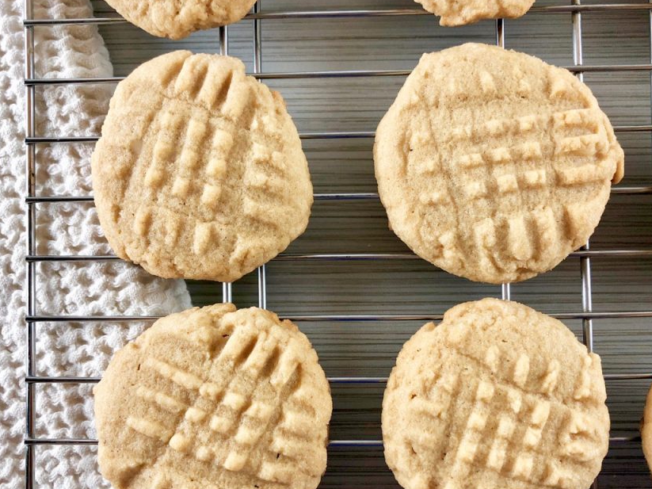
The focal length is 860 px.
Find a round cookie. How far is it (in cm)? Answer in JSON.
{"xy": [495, 163], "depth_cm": 23.4}
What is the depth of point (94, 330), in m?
0.256
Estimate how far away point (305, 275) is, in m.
0.268
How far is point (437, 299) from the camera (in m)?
0.266
